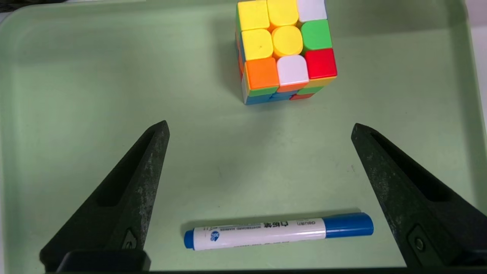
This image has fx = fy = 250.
the tray near (114, 67) → the puzzle cube near (283, 36) length ... 0.14 m
closer to camera (the puzzle cube near (283, 36) vs the tray near (114, 67)) ... The puzzle cube
physical length of the blue cap near (352, 225) ... 0.04 m
